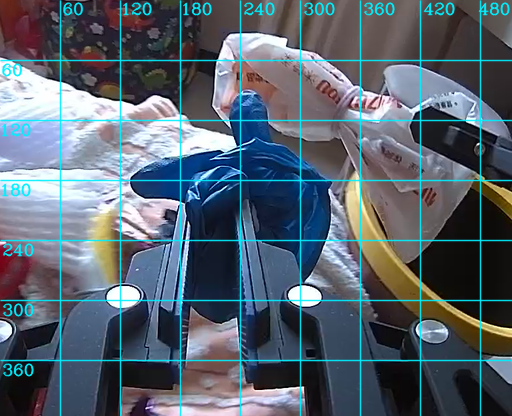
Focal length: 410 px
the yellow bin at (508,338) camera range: 0.256 metres.
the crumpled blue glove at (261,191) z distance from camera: 0.131 metres.
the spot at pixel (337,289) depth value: 0.304 metres.
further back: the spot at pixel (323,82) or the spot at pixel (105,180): The spot at pixel (105,180).
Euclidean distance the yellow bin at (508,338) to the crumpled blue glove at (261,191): 0.252 metres.
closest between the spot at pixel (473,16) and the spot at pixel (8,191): The spot at pixel (8,191).
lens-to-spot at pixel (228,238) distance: 0.119 metres.
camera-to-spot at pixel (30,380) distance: 0.065 metres.
